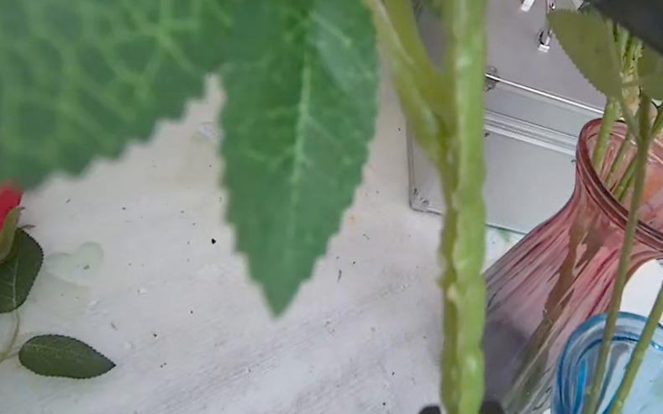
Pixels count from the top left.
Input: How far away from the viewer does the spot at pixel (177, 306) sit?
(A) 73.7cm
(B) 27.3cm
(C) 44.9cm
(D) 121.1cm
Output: (C) 44.9cm
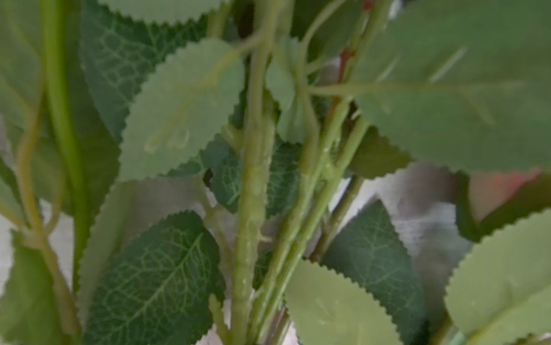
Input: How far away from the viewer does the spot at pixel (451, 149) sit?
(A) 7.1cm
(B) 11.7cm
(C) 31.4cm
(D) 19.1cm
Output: (A) 7.1cm
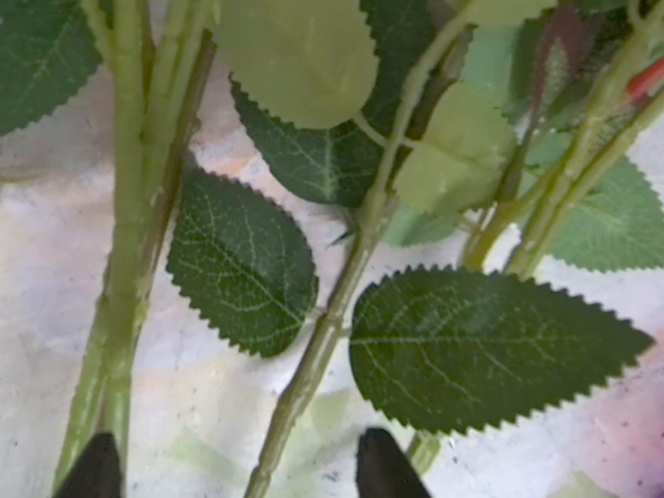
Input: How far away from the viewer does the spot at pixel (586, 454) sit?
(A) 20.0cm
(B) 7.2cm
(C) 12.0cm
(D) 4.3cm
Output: (A) 20.0cm
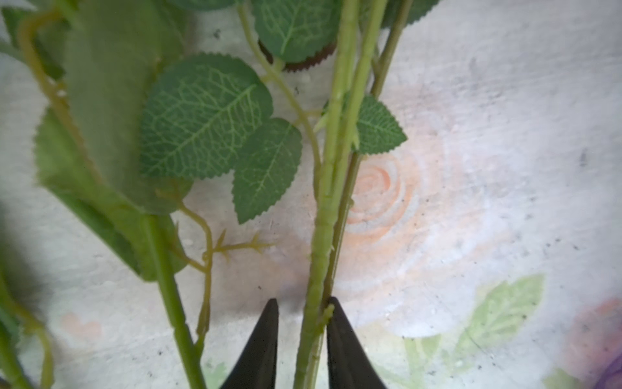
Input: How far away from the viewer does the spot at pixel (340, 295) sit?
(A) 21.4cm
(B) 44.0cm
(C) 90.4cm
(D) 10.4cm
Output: (D) 10.4cm
